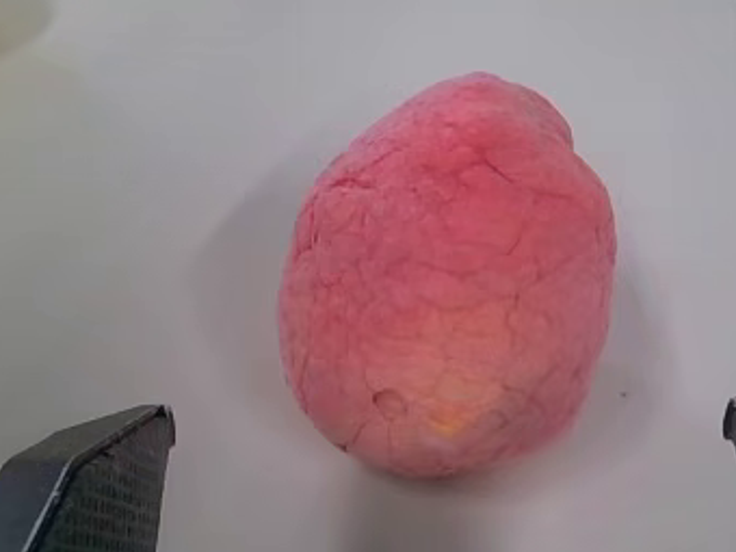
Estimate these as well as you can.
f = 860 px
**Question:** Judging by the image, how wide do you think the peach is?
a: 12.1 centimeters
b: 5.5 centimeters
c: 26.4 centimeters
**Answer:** b

